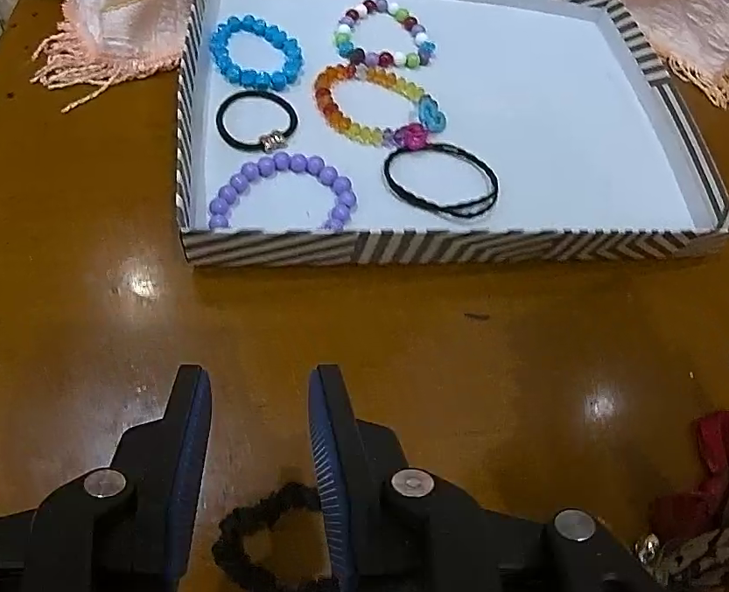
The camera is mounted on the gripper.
Operator: How much distance lies between the surface at (350, 364) and the surface at (197, 306), point to point?
Robot: Approximately 7.6 cm.
Operator: How much distance lies between the surface at (437, 108) and the surface at (6, 251), point to point?
Robot: Approximately 25.8 cm.
Operator: How much distance lies between the surface at (543, 530) and the surface at (171, 522), point to point?
Robot: Approximately 5.8 cm.
Operator: Work out how much farther the surface at (6, 251) lies from the camera than the surface at (543, 530) does.
Robot: Approximately 15.8 cm.
Operator: How much distance separates the camera from the surface at (171, 522)?
Robot: Approximately 7.3 cm.
